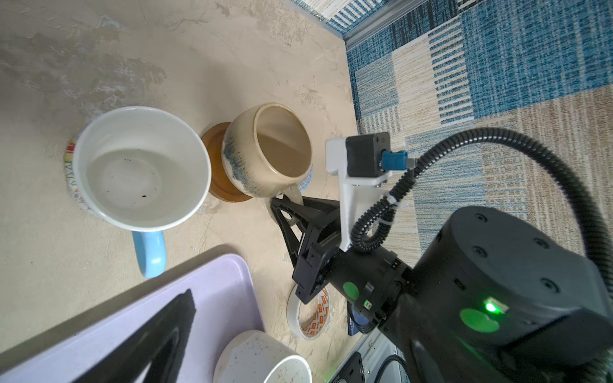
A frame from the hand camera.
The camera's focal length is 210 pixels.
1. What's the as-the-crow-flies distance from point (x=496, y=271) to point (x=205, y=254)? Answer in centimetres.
roughly 28.2 cm
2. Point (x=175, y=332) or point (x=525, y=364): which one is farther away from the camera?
point (x=525, y=364)
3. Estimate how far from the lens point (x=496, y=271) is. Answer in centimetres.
10.3 cm or so.
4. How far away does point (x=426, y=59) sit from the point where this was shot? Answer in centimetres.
Depth: 51.4 cm.
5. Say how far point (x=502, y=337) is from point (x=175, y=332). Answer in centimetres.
Estimated: 16.2 cm.
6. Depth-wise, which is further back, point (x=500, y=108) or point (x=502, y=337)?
That would be point (x=500, y=108).
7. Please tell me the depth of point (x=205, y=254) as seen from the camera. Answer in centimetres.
The camera is 28.0 cm from point (x=205, y=254).
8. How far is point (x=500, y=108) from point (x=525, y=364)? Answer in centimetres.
48.8 cm
